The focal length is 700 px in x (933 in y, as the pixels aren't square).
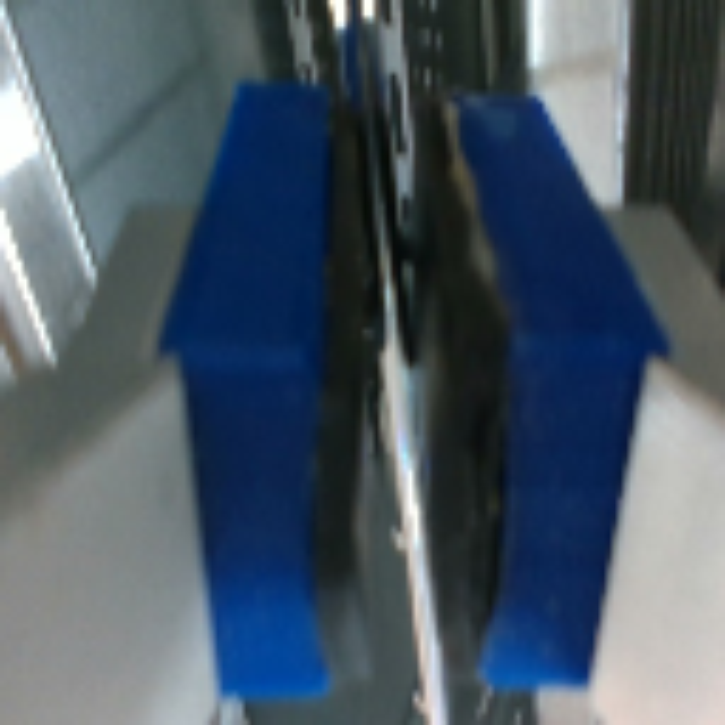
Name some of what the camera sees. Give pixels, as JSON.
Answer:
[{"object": "thin bar", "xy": [399, 540]}]

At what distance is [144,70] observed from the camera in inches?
5.41
